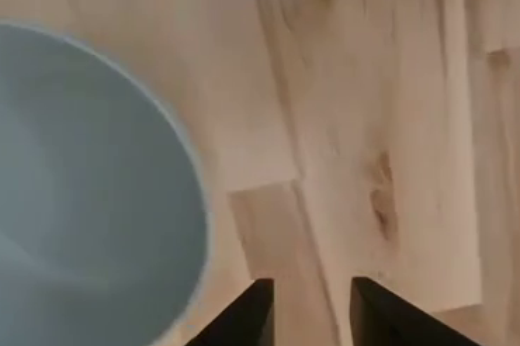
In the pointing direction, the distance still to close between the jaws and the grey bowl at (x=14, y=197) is 135 mm.
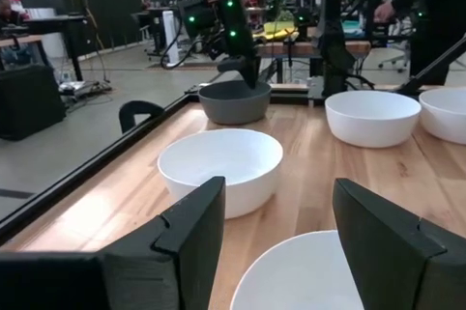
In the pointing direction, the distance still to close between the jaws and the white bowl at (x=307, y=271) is 114 mm.
